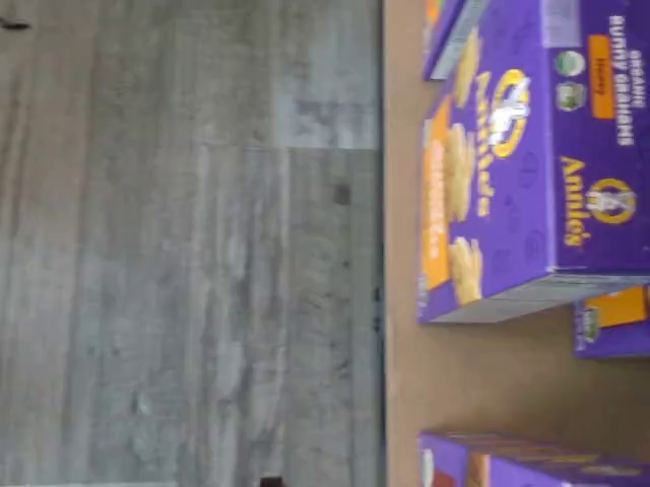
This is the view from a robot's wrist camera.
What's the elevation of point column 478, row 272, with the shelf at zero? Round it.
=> 13 cm
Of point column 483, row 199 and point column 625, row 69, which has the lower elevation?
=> Point column 483, row 199
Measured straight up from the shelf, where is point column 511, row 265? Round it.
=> 17 cm
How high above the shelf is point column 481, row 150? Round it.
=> 14 cm
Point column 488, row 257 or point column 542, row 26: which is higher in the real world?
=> Point column 542, row 26
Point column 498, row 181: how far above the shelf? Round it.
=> 16 cm
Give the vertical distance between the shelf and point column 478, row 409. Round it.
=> 0 cm
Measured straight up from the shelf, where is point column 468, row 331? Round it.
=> 0 cm
